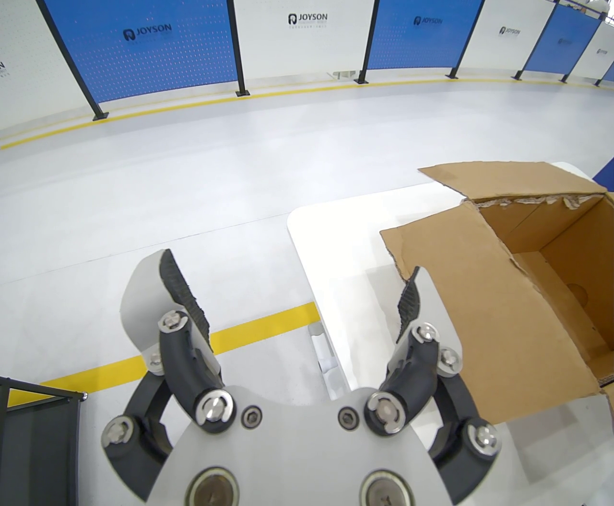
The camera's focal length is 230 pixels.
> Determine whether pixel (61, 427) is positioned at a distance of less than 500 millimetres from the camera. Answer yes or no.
No
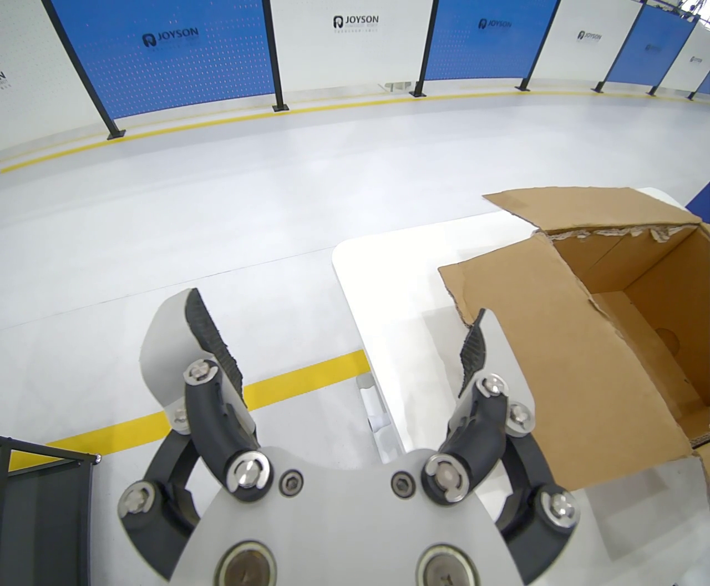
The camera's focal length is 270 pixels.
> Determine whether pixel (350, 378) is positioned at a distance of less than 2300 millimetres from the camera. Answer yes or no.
Yes
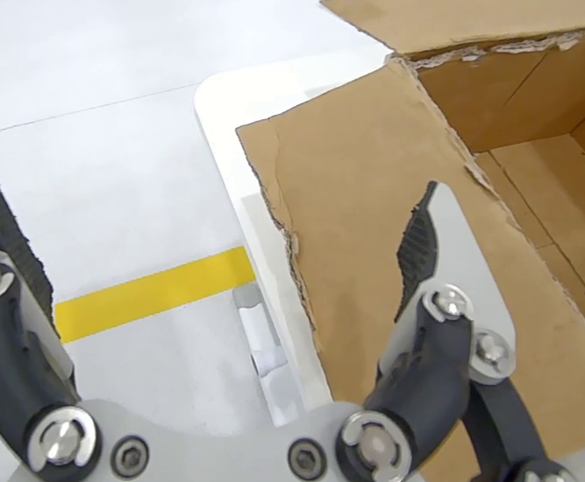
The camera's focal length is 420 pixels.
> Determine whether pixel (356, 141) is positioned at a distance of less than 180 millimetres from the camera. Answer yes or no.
No
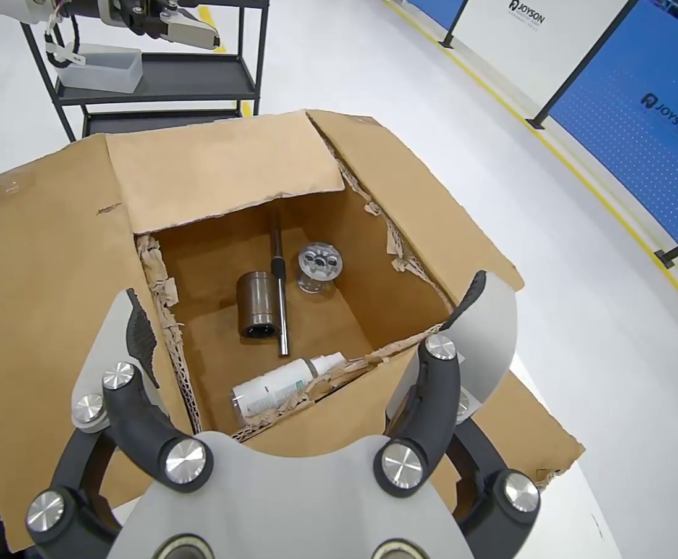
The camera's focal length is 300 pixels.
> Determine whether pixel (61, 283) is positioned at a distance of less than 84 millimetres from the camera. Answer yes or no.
No
